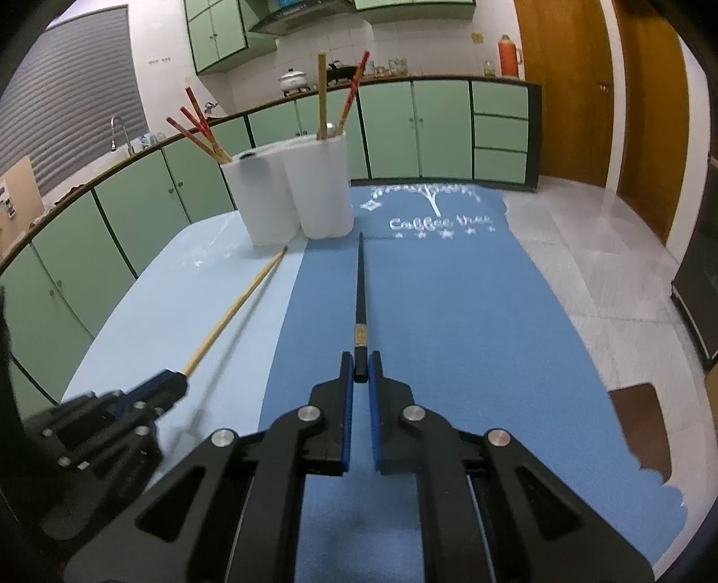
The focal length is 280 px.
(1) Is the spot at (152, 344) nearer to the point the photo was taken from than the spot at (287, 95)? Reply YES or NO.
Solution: YES.
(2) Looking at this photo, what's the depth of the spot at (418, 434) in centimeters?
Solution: 6.8 cm.
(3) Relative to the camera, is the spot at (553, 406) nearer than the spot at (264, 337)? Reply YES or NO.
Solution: YES.
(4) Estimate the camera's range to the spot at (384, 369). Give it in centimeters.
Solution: 18.6 cm.
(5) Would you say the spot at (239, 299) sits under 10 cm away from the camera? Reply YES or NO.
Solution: NO.
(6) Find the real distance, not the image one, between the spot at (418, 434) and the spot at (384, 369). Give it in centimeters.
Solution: 11.9 cm.
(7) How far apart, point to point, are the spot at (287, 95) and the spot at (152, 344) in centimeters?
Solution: 225.4 cm.
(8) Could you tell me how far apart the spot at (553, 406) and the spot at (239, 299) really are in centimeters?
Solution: 27.8 cm.
